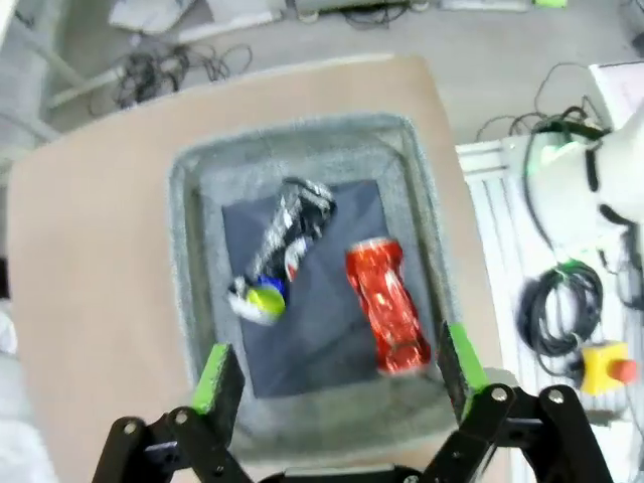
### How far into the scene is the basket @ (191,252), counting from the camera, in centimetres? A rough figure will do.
31 centimetres.

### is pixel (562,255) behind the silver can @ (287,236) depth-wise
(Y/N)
Y.

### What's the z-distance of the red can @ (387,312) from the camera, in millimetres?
314 millimetres.

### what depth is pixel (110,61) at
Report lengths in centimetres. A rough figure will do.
124 centimetres.

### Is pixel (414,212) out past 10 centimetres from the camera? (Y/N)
Y.

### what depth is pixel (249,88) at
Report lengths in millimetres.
393 millimetres.

